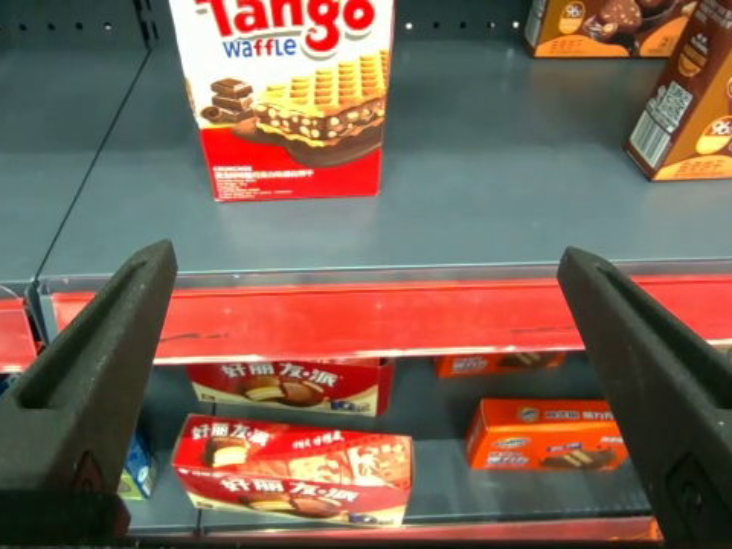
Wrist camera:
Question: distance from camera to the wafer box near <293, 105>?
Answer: around 23.2 cm

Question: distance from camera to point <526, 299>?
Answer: around 25.3 cm

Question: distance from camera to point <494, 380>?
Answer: around 64.5 cm

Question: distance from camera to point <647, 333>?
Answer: around 9.3 cm

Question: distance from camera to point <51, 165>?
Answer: around 28.5 cm

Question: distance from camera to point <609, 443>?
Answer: around 55.0 cm

